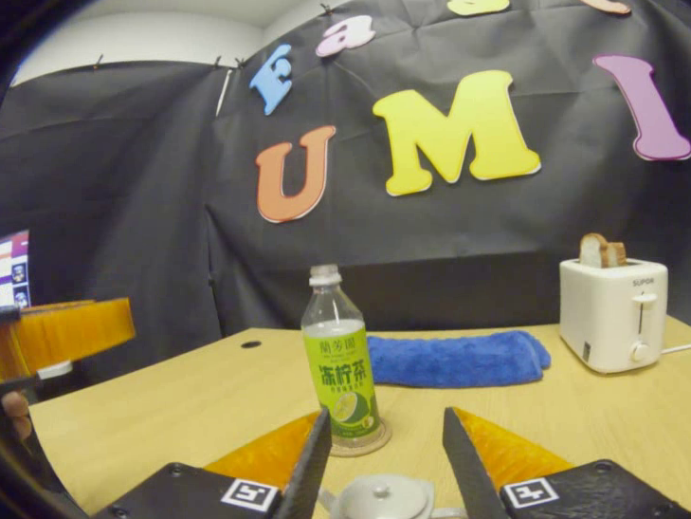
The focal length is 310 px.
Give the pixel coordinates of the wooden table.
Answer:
[678,423]

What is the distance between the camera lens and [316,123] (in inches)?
32.17

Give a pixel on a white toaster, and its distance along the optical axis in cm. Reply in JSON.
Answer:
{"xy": [612, 312], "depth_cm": 26.6}

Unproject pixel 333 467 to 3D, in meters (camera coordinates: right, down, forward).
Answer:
(-0.021, 0.234, 0.239)

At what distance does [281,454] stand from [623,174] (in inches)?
26.27

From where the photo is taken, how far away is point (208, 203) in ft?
3.346

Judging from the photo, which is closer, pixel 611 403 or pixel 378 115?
pixel 611 403

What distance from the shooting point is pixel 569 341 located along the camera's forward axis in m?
0.396

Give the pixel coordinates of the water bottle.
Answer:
(339, 358)

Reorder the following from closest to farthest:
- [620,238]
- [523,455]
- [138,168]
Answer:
1. [523,455]
2. [620,238]
3. [138,168]

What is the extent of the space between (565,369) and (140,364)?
1.102 m

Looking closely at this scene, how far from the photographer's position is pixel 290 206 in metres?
0.856

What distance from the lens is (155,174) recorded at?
896 mm

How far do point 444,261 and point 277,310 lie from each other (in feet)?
1.785

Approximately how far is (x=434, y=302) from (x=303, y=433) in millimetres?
569

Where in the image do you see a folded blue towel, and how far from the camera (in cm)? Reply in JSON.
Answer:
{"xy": [456, 358], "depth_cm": 45.1}

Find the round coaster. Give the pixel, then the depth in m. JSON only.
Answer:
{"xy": [357, 444], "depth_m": 0.269}

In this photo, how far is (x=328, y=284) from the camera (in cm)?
28.5

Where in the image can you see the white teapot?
(385,509)

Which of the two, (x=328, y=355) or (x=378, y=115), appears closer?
(x=328, y=355)

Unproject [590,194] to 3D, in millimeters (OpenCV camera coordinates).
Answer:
(455, -151, 425)

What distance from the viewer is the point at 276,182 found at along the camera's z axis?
0.892 m

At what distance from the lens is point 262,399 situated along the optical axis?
1.371ft
